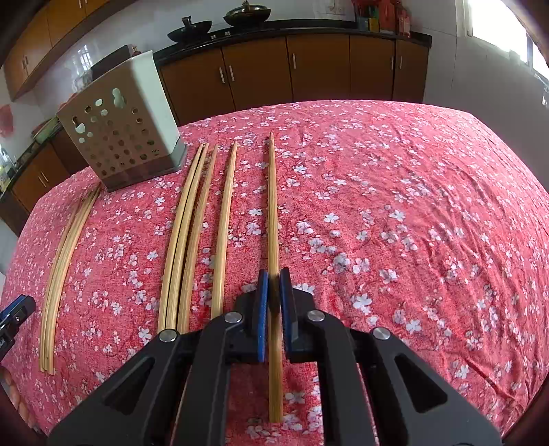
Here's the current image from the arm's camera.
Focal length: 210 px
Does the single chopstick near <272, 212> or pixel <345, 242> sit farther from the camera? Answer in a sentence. I'd go with the single chopstick near <272, 212>.
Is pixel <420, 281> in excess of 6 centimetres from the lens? Yep
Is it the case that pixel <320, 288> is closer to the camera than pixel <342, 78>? Yep
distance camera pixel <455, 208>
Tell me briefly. Around 14.2 centimetres.
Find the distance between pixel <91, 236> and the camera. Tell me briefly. Maybe 17.8 centimetres.
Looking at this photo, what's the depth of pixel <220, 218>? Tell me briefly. About 16.0 centimetres from the camera.
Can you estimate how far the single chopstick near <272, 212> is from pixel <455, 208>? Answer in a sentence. The distance is about 16.9 centimetres.
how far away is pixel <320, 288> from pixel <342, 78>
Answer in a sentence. The distance is about 146.1 centimetres.
